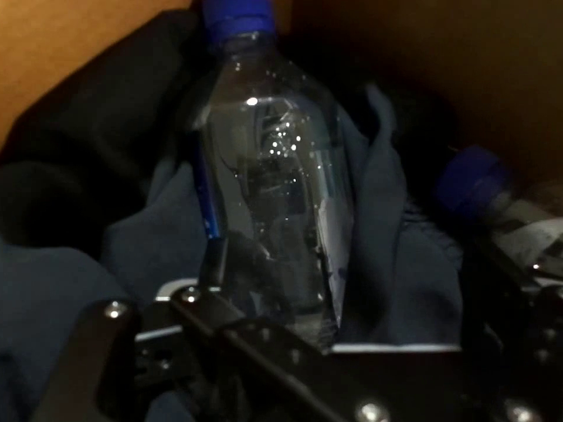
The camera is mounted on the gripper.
**The spot at [447, 371] — depth? Measure in centimetres. Round it.**
9cm, roughly.

**Is distance camera to the spot at [280, 140] smaller than 30cm? Write 1 for yes and 0 for no.**
1

**I'd like to know which is nearer the camera: the spot at [522, 145] or the spot at [562, 354].**
I'd say the spot at [562, 354].

**Does the camera see the spot at [126, 46] at a greater distance than the spot at [141, 314]? Write 1 for yes and 0 for no.**
1

**what is distance of the spot at [526, 291] to the camera
Measure in centimetres. Round it.**
13cm or so.

**Tell me the distance between the spot at [141, 314] and the spot at [126, 46]. Measure in centimetres. Round it.**
Somewhere around 11cm.

